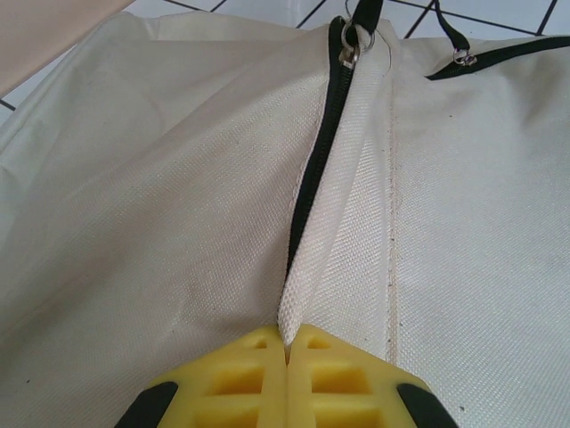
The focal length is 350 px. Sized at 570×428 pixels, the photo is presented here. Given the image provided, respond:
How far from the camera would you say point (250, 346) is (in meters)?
0.080

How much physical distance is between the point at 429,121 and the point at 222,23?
18.7 cm

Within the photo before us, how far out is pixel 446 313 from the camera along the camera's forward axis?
0.124 meters

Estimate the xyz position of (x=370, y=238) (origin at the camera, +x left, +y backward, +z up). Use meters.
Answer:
(-0.029, -0.119, -0.008)

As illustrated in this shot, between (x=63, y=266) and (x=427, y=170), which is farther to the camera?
(x=427, y=170)

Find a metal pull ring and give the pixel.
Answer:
[347, 45]

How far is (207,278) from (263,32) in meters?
0.238

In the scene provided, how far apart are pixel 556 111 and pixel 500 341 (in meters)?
0.155

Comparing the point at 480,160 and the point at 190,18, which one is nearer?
the point at 480,160

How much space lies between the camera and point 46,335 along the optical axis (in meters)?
0.121

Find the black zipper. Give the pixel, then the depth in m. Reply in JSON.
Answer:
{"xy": [312, 178], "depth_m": 0.107}

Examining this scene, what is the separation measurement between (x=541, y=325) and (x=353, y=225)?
0.083 m

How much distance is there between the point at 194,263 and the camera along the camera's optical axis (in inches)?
4.66

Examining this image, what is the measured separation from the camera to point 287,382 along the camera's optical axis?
6.4 cm

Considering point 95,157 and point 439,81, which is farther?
point 439,81

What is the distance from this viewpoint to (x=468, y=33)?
1.045 ft

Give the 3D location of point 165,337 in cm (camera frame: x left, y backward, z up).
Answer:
(3.7, -10.9, -3.8)

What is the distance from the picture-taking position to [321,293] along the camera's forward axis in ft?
0.333

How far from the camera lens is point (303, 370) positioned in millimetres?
69
